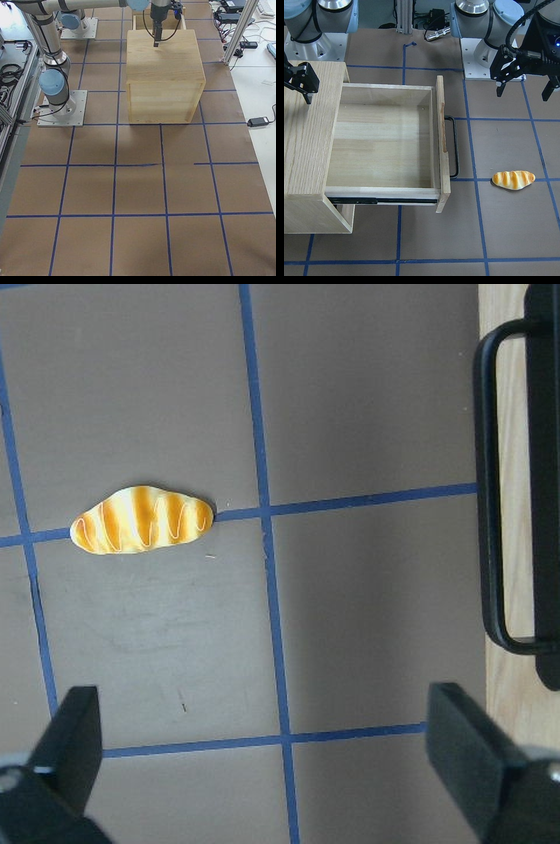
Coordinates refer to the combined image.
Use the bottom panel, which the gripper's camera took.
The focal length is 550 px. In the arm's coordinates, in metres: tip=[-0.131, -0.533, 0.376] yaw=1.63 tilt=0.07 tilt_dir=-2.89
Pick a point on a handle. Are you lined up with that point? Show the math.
Handle: pixel (548, 482)
Going straight down, the gripper lands at: (249, 549)
Offset right in the image ≈ 0.169 m
Offset up in the image ≈ 0.060 m
Image right, in the arm's axes = (cos(yaw), sin(yaw)) = (cos(1.63), sin(1.63)) = (-0.059, 0.998)
Image up, in the arm's axes = (-sin(yaw), cos(yaw)) = (-0.998, -0.059)
Move = offset right × image right + offset up × image up = 0.169 × (-0.059, 0.998) + 0.060 × (-0.998, -0.059) = (-0.070, 0.165) m
New position = tip + move = (-0.131, -0.533) + (-0.070, 0.165) = (-0.201, -0.368) m
Distance to move = √((-0.070)² + 0.165²) = 0.179 m
Lined up (within 0.02 m)? 0.179 ≥ 0.02, so no
